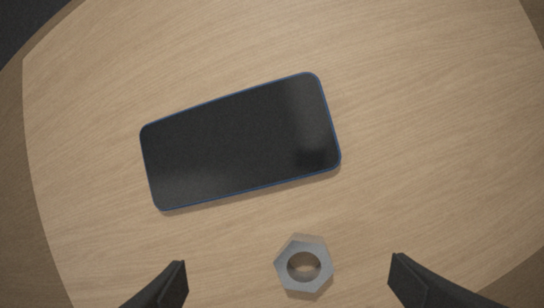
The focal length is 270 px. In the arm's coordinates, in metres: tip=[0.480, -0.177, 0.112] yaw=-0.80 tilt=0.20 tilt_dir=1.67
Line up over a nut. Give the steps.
Nut: pixel (298, 277)
Spot straight below the gripper: (299, 229)
Error right in the image ≈ 0.000 m
Error up in the image ≈ -0.034 m
Image right, in the arm's axes = (cos(yaw), sin(yaw)) = (cos(-0.80), sin(-0.80)) = (0.697, -0.717)
Image up, in the arm's axes = (-sin(yaw), cos(yaw)) = (0.717, 0.697)
Move = error right × image right + error up × image up = 0.000 × (0.697, -0.717) + (-0.034) × (0.717, 0.697) = (-0.024, -0.024) m
Target = tip + move = (0.480, -0.177) + (-0.024, -0.024) = (0.456, -0.201) m
Distance to move = √((-0.024)² + (-0.024)²) = 0.034 m
Lined up before the move (within 0.02 m)? 0.034 ≥ 0.02, so no
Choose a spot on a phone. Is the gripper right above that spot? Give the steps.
Phone: pixel (240, 143)
Spot straight below the gripper: (299, 229)
Error right in the image ≈ -0.042 m
Error up in the image ≈ 0.066 m
Image right, in the arm's axes = (cos(yaw), sin(yaw)) = (cos(-0.80), sin(-0.80)) = (0.697, -0.717)
Image up, in the arm's axes = (-sin(yaw), cos(yaw)) = (0.717, 0.697)
Move = error right × image right + error up × image up = -0.042 × (0.697, -0.717) + 0.066 × (0.717, 0.697) = (0.018, 0.076) m
Target = tip + move = (0.480, -0.177) + (0.018, 0.076) = (0.498, -0.101) m
Distance to move = √(0.018² + 0.076²) = 0.078 m
Lined up (within 0.02 m)? 0.078 ≥ 0.02, so no
